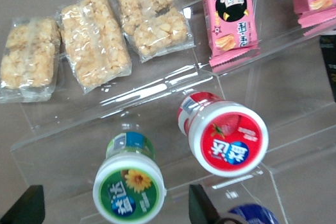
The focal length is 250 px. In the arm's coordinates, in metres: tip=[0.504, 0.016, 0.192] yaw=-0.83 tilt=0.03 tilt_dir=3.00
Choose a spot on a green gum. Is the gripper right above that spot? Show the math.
Green gum: pixel (128, 190)
Where the gripper would land: (122, 168)
Gap right in the image ≈ 0.004 m
Gap up in the image ≈ -0.017 m
Image right, in the arm's axes = (cos(yaw), sin(yaw)) = (cos(-0.83), sin(-0.83)) = (0.675, -0.738)
Image up, in the arm's axes = (-sin(yaw), cos(yaw)) = (0.738, 0.675)
Move = gap right × image right + gap up × image up = 0.004 × (0.675, -0.738) + (-0.017) × (0.738, 0.675) = (-0.010, -0.014) m
New position = tip + move = (0.504, 0.016) + (-0.010, -0.014) = (0.494, 0.002) m
Length of the move = √((-0.010)² + (-0.014)²) = 0.017 m
Lined up (within 0.02 m)? 0.017 < 0.02, so yes
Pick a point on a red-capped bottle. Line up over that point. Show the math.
Red-capped bottle: pixel (226, 138)
Where the gripper would land: (122, 168)
Gap right in the image ≈ 0.076 m
Gap up in the image ≈ 0.023 m
Image right, in the arm's axes = (cos(yaw), sin(yaw)) = (cos(-0.83), sin(-0.83)) = (0.675, -0.738)
Image up, in the arm's axes = (-sin(yaw), cos(yaw)) = (0.738, 0.675)
Move = gap right × image right + gap up × image up = 0.076 × (0.675, -0.738) + 0.023 × (0.738, 0.675) = (0.068, -0.041) m
New position = tip + move = (0.504, 0.016) + (0.068, -0.041) = (0.572, -0.025) m
Length of the move = √(0.068² + (-0.041)²) = 0.079 m
Already lined up (within 0.02 m)? 0.079 ≥ 0.02, so no
